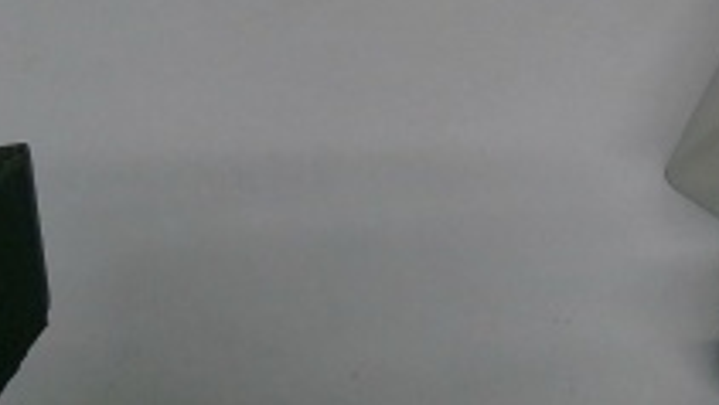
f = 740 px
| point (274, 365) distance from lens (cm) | 14.9 |
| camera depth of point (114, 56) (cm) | 17.5 |
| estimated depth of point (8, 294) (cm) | 8.2 |
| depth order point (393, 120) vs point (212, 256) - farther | point (393, 120) |
